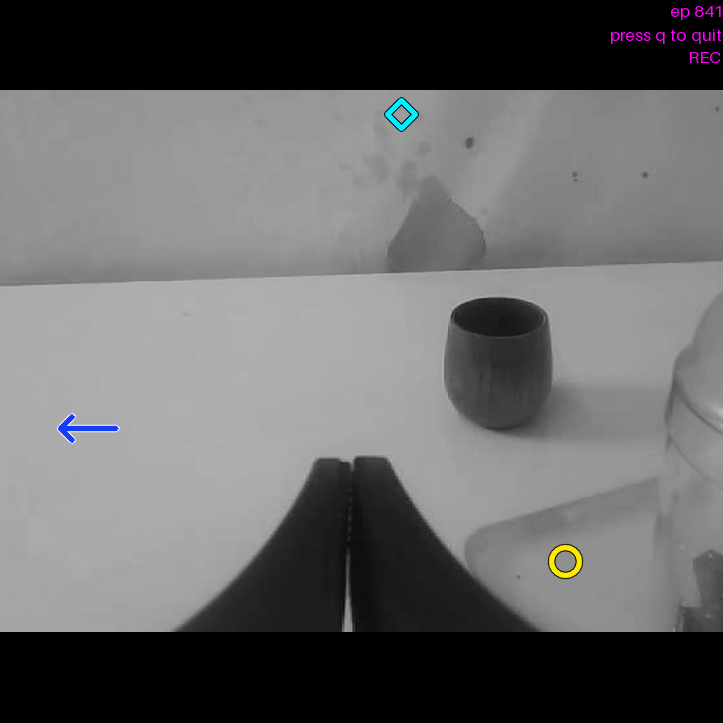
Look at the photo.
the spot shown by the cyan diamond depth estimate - 61.6 centimeters
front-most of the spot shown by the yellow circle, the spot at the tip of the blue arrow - The spot shown by the yellow circle
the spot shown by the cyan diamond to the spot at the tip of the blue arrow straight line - 41.4 centimeters
